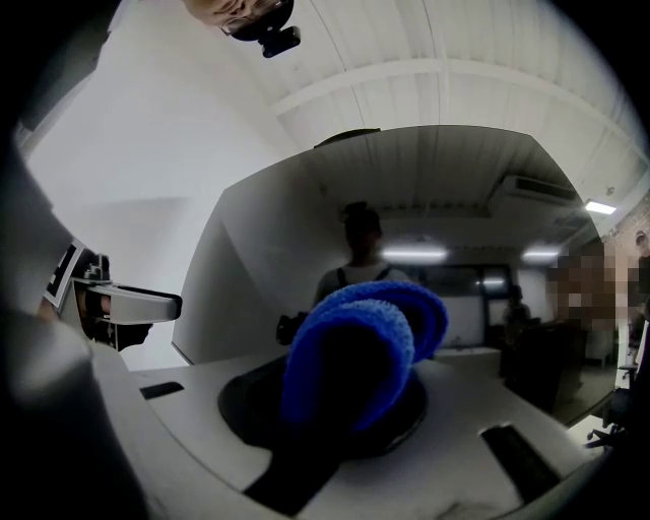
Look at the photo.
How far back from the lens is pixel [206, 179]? approximately 63.5 cm
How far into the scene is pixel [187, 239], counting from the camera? approximately 57.8 cm
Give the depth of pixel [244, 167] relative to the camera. approximately 86.0 cm
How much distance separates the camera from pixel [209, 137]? approximately 59.5 cm
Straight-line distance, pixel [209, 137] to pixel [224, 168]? approximately 20.4 cm
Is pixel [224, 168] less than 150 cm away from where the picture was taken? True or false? true
